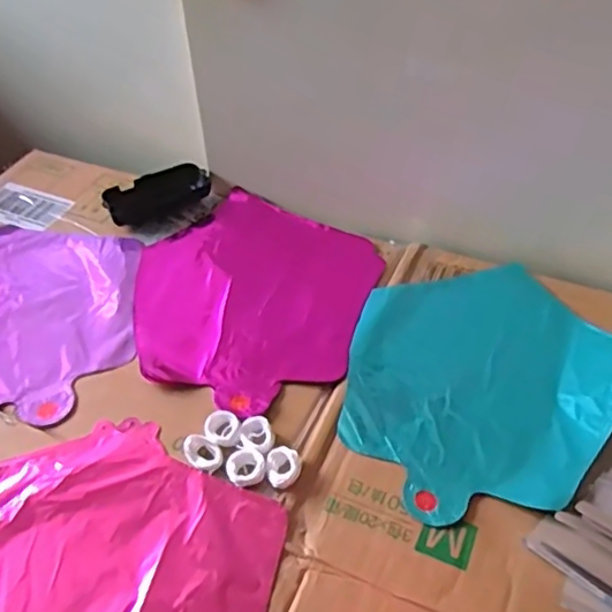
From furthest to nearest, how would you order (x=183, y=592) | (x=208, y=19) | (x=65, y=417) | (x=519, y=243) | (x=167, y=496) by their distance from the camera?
(x=519, y=243), (x=208, y=19), (x=65, y=417), (x=167, y=496), (x=183, y=592)

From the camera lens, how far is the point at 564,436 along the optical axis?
515 mm

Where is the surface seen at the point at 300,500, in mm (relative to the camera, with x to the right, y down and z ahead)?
(-5, 137, 480)

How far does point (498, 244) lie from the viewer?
0.695 m

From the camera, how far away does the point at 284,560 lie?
0.450 metres

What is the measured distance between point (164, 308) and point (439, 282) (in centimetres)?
25.5

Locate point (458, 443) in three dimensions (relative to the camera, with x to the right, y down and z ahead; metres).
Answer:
(0.111, 0.101, 0.514)

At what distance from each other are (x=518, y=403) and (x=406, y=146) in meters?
0.281

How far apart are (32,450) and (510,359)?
0.386m

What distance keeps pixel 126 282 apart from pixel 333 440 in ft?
0.872

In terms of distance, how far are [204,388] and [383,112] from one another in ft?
1.059

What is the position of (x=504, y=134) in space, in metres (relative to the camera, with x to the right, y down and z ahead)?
(0.196, -0.171, 0.699)

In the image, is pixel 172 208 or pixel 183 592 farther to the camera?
pixel 172 208

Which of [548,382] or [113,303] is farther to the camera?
[113,303]

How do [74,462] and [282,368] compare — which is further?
[282,368]

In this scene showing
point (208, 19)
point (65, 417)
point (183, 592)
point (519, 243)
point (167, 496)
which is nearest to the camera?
point (183, 592)

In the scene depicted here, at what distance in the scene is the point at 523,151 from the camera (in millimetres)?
701

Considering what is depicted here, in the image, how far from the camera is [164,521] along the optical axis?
1.529 ft

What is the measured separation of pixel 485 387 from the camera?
0.553m

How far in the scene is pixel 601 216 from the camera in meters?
0.690

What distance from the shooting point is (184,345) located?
581mm

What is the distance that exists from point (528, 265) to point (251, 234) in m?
0.274

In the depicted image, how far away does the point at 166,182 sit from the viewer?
73.8cm
